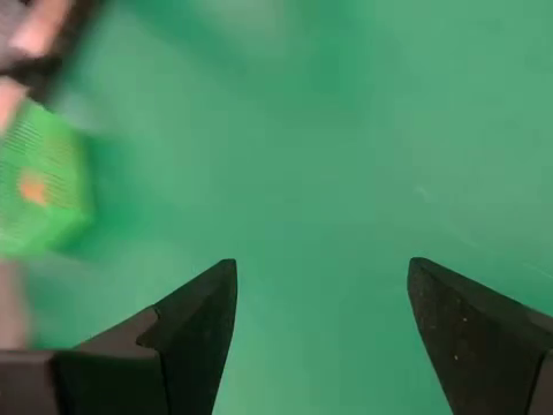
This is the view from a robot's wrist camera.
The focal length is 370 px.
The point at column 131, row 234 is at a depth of 36 cm.
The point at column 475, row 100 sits 20 cm from the camera.
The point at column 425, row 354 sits 20 cm from the camera.
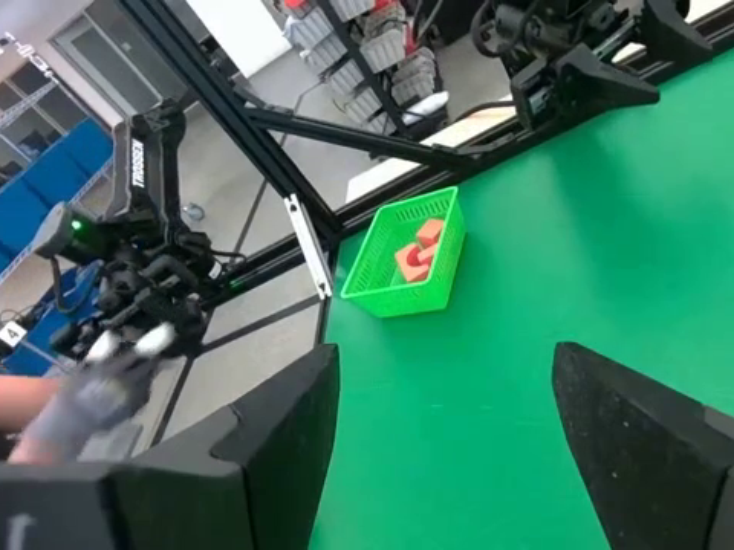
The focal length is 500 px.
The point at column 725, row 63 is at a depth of 51 cm.
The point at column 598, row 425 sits 8 cm from the camera.
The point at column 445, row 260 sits 51 cm from the camera.
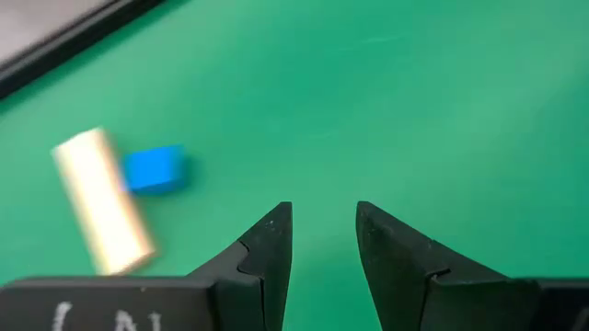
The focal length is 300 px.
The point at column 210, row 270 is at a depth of 6 cm.
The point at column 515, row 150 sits 23 cm from the camera.
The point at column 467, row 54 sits 26 cm from the camera.
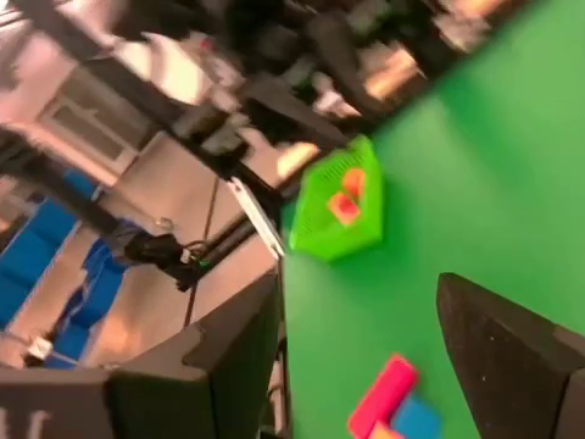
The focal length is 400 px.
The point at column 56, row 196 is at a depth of 68 cm.
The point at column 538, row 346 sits 6 cm from the camera.
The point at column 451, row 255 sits 38 cm from the camera.
